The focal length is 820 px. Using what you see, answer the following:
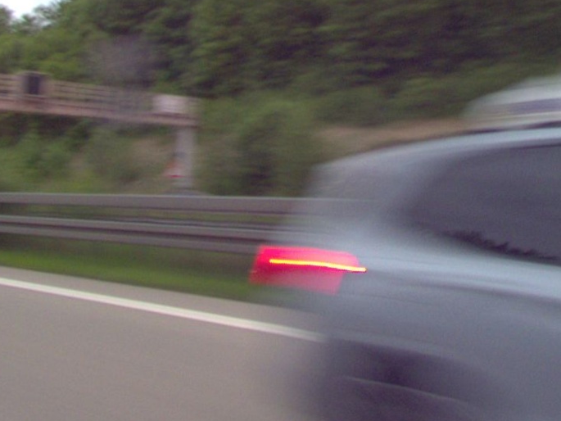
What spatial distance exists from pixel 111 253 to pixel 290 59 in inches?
2237

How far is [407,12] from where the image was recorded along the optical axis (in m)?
53.8

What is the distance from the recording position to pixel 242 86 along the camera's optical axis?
68.6 metres

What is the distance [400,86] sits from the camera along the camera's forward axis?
56.6 m

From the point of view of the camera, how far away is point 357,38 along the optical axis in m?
57.6

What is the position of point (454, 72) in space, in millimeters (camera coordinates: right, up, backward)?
(12151, 9321, -55584)

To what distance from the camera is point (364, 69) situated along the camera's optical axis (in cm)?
6114

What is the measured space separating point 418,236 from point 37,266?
10502mm

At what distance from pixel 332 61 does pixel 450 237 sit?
62.2 metres

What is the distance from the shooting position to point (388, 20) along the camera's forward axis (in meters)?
54.5

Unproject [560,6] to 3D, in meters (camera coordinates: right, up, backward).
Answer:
(19.28, 13.66, -53.90)

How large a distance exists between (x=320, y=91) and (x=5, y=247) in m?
46.2

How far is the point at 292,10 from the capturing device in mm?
64378

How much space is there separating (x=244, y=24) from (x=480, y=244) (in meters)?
72.6

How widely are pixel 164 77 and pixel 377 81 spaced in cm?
2708

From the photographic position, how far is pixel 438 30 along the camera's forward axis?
180 feet

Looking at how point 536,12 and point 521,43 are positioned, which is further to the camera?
point 536,12

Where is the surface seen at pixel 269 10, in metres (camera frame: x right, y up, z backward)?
(-0.83, 15.91, -66.44)

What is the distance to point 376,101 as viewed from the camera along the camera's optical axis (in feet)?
186

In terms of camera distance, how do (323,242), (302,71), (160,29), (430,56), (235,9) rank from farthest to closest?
1. (160,29)
2. (235,9)
3. (302,71)
4. (430,56)
5. (323,242)

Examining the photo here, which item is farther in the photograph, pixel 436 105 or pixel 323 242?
pixel 436 105

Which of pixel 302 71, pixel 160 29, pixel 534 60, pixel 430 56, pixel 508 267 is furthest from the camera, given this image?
pixel 160 29

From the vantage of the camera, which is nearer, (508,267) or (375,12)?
(508,267)
